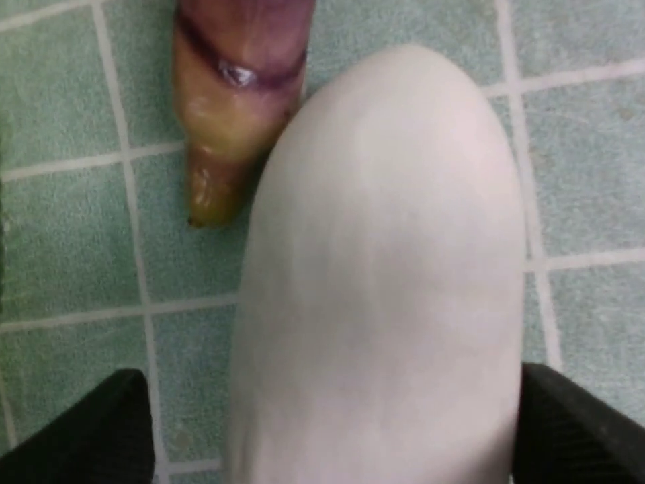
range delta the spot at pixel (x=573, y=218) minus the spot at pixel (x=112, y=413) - 4 cm.
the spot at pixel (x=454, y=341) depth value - 10 cm.
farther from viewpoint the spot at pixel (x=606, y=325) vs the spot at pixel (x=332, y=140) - The spot at pixel (x=606, y=325).
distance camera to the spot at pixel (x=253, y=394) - 11 cm.
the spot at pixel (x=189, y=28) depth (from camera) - 13 cm.
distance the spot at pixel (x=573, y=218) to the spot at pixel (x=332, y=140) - 7 cm.
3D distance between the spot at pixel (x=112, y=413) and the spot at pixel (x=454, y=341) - 6 cm.
